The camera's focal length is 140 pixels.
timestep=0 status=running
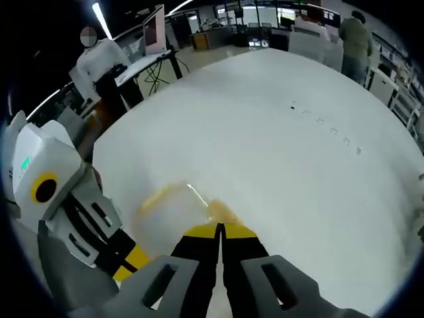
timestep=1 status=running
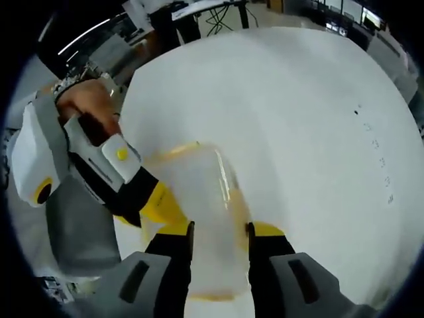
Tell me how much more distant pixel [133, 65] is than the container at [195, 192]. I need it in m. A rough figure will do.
0.79
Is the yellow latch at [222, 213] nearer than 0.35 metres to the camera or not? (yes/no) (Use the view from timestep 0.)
yes
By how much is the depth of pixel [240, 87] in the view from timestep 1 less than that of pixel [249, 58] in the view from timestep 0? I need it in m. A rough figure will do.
0.33
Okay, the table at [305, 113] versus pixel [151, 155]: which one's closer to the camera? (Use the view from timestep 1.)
table at [305, 113]
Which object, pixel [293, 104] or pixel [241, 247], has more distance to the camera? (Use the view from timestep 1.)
pixel [293, 104]
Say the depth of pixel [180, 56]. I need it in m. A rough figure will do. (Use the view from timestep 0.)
3.85
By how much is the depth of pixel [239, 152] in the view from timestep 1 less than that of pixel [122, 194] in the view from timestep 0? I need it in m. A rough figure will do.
0.05
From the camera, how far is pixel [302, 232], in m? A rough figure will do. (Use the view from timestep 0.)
0.17
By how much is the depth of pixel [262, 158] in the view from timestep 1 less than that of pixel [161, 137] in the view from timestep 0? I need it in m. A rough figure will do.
0.14
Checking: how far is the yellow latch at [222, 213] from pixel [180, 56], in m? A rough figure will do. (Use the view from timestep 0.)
5.46
